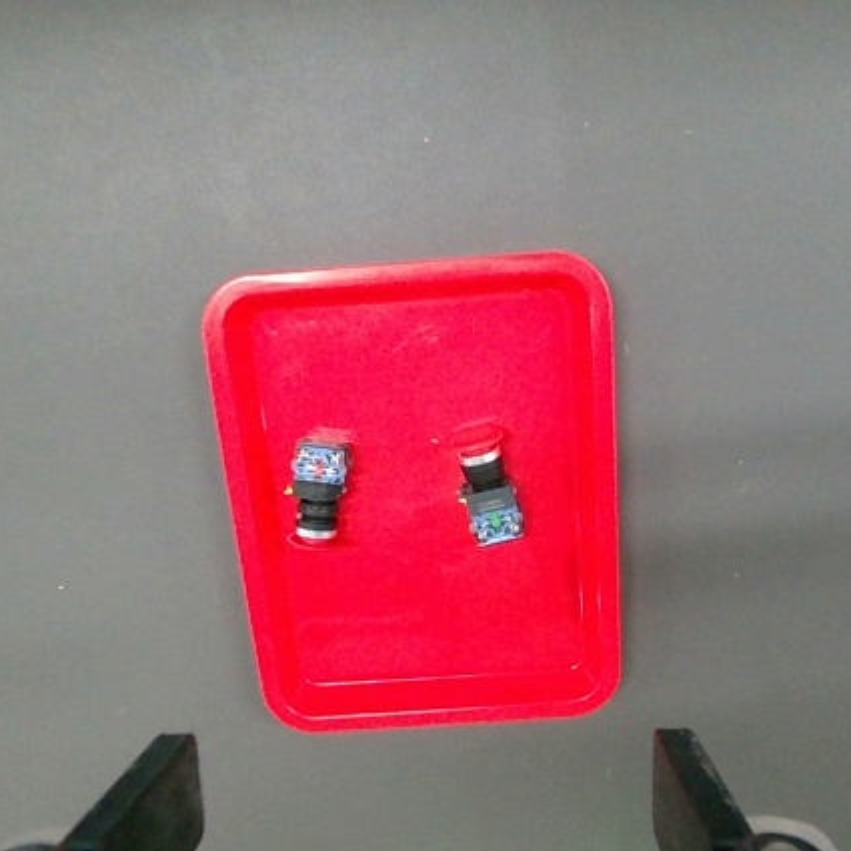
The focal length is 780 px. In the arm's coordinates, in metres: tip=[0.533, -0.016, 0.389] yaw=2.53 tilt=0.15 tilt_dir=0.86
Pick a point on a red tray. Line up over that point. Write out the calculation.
Red tray: pixel (395, 625)
Spot straight below the gripper: (472, 443)
Offset right in the image ~ -0.061 m
Offset up in the image ~ -0.140 m
Image right, in the arm's axes = (cos(yaw), sin(yaw)) = (cos(2.53), sin(2.53)) = (-0.819, 0.574)
Image up, in the arm's axes = (-sin(yaw), cos(yaw)) = (-0.574, -0.819)
Move = offset right * image right + offset up * image up = -0.061 * (-0.819, 0.574) + (-0.140) * (-0.574, -0.819) = (0.130, 0.080) m
New position = tip + move = (0.533, -0.016) + (0.130, 0.080) = (0.663, 0.064) m
Length of the move = sqrt(0.130**2 + 0.080**2) = 0.153 m
Already lined up (within 0.02 m)? 0.153 >= 0.02, so no
